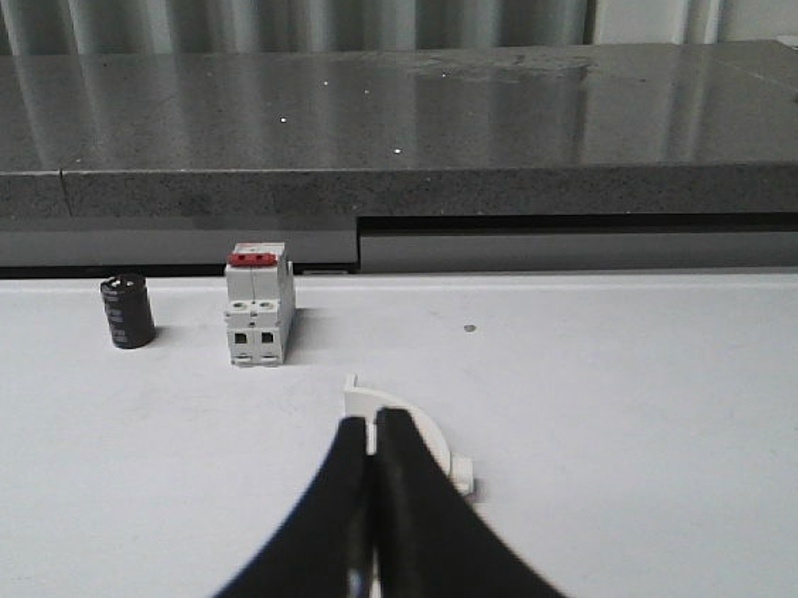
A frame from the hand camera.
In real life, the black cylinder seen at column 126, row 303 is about 5.2 cm long.
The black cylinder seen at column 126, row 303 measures 2.8 cm across.
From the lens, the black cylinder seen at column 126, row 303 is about 48.1 cm away.
